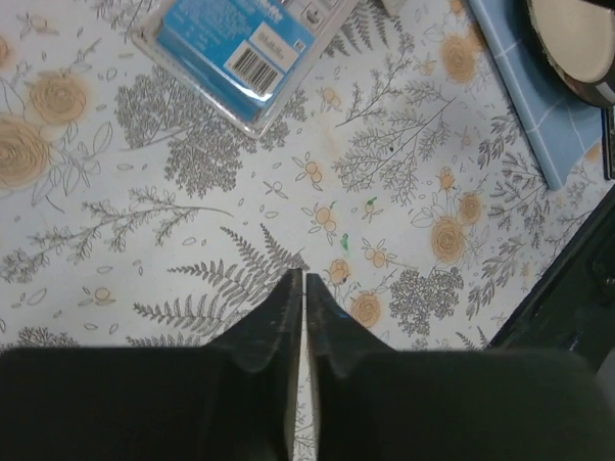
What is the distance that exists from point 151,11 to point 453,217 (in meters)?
0.29

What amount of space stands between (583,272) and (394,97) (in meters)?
0.31

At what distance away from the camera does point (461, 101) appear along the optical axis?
0.38 m

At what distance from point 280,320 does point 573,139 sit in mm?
487

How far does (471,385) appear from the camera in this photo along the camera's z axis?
0.03 m

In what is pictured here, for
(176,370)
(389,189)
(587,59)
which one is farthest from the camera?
(587,59)

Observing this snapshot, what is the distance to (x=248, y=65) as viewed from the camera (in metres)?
0.26

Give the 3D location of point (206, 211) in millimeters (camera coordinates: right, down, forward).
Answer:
(-66, -13, 263)

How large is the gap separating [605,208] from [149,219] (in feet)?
1.68

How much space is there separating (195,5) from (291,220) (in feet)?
0.49

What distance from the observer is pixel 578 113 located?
0.46 meters

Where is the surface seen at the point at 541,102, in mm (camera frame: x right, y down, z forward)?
(248, -135, 420)

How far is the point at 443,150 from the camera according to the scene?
0.36m

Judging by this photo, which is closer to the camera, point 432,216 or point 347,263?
point 347,263

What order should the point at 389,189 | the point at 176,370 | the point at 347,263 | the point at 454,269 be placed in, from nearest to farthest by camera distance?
the point at 176,370
the point at 347,263
the point at 389,189
the point at 454,269

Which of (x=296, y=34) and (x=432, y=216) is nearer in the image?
(x=296, y=34)

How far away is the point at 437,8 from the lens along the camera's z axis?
0.37 m

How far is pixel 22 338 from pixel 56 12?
186mm

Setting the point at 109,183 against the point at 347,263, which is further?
the point at 347,263

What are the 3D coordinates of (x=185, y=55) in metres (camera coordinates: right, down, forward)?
(-0.076, -0.109, 0.249)

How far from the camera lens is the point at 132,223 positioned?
0.24 metres

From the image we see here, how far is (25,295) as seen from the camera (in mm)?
216

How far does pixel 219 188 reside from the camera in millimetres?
267
